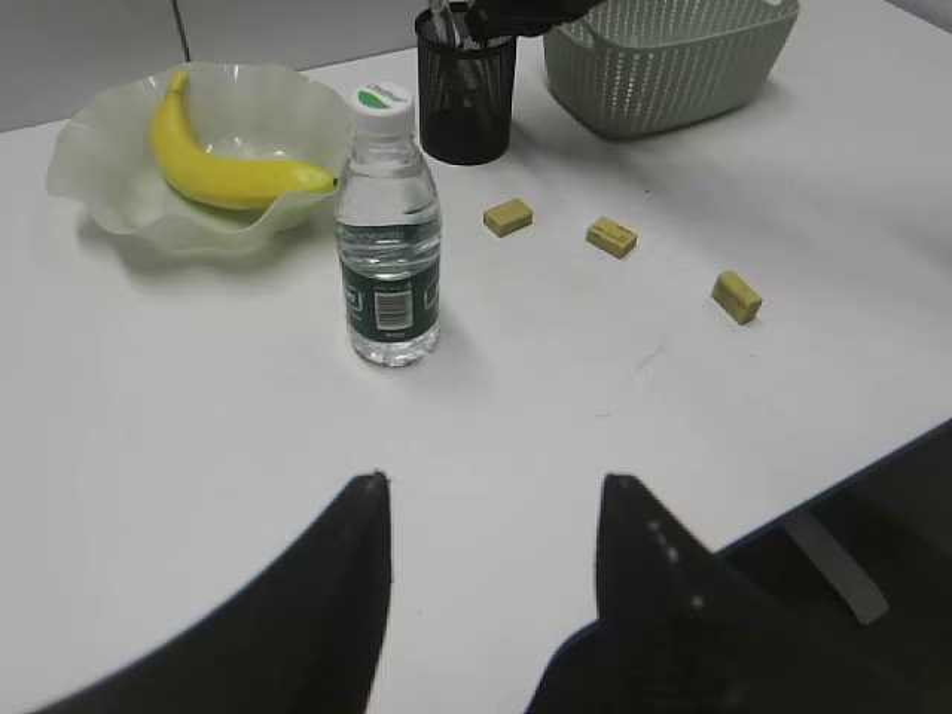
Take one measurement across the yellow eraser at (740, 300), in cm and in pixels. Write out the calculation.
Physical span ≈ 3.4 cm
Edge pixels: (718, 278), (754, 315)
Span in pixels = √((754 − 718)² + (315 − 278)²) = 52 px
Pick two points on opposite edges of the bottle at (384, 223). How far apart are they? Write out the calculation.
Physical span ≈ 5.4 cm
Edge pixels: (336, 223), (441, 223)
Span in pixels = 441 − 336 = 105 px
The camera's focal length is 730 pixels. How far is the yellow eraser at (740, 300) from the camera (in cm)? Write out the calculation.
Distance = focal length × physical span / span in pixels = 730 × 3.4 / 52 = 47.7 cm
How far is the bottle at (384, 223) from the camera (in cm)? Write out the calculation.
Distance = focal length × physical span / span in pixels = 730 × 5.4 / 105 = 37.5 cm
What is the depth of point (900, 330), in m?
0.490
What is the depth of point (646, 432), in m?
0.425
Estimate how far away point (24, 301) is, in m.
0.474
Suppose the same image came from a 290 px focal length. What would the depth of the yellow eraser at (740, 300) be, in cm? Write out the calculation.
Distance = focal length × physical span / span in pixels = 290 × 3.4 / 52 = 19.0 cm
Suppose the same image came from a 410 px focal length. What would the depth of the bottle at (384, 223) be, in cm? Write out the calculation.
Distance = focal length × physical span / span in pixels = 410 × 5.4 / 105 = 21.1 cm
